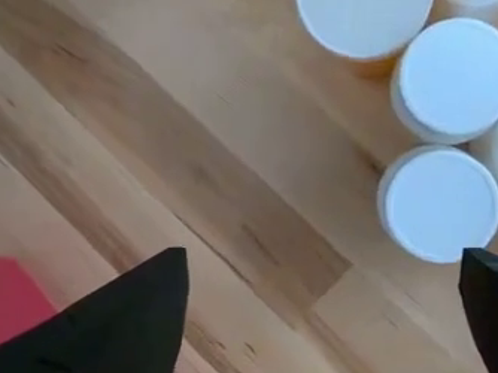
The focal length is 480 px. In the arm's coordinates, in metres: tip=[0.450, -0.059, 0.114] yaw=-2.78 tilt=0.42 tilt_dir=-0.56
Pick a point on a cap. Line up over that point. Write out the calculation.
Cap: at (437, 197)
Going straight down, the gripper lands at: (374, 214)
Gap right in the image ≈ 0.025 m
Gap up in the image ≈ 0.013 m
Image right, in the arm's axes = (cos(yaw), sin(yaw)) = (cos(-2.78), sin(-2.78)) = (-0.935, -0.354)
Image up, in the arm's axes = (-sin(yaw), cos(yaw)) = (0.354, -0.935)
Move = gap right × image right + gap up × image up = 0.025 × (-0.935, -0.354) + 0.013 × (0.354, -0.935) = (-0.019, -0.021) m
Target = tip + move = (0.450, -0.059) + (-0.019, -0.021) = (0.431, -0.080) m
Length of the move = √((-0.019)² + (-0.021)²) = 0.028 m
Lined up already (within 0.02 m)? 0.028 ≥ 0.02, so no
